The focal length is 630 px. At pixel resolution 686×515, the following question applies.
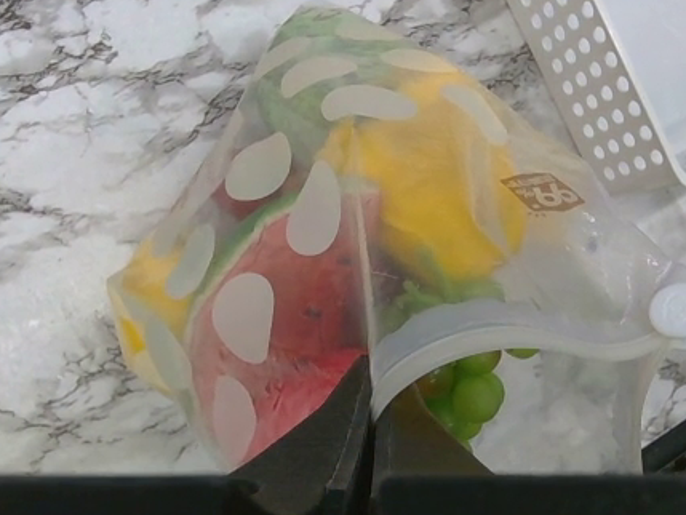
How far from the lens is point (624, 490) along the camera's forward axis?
1.21 inches

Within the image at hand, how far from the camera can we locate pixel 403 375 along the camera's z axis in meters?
0.119

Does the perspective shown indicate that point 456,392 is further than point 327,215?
Yes

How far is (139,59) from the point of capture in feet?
1.161

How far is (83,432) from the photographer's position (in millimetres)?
330

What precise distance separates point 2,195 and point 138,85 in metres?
0.089

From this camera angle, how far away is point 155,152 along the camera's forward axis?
1.151 feet

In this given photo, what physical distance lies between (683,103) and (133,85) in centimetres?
36.0

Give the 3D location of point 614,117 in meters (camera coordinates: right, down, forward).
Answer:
(0.158, -0.082, 0.353)

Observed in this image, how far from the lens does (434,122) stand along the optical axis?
19.3 centimetres

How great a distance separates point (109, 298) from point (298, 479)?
0.900ft

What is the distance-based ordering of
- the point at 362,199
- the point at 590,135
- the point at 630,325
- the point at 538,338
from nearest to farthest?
1. the point at 538,338
2. the point at 630,325
3. the point at 362,199
4. the point at 590,135

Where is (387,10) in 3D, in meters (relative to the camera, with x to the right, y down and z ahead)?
(0.028, -0.150, 0.386)

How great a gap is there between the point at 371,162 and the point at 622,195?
0.290 meters

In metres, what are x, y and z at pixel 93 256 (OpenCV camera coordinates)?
(-0.128, 0.000, 0.339)

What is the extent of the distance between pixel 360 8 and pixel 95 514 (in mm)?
385

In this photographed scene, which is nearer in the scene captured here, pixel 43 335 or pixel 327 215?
pixel 327 215

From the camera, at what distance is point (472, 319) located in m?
0.126

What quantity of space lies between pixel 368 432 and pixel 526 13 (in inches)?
14.09

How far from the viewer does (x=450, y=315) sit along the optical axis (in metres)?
0.128

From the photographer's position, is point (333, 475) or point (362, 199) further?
point (362, 199)

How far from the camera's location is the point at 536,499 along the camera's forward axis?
3.1 centimetres

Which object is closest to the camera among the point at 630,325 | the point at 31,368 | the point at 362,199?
the point at 630,325
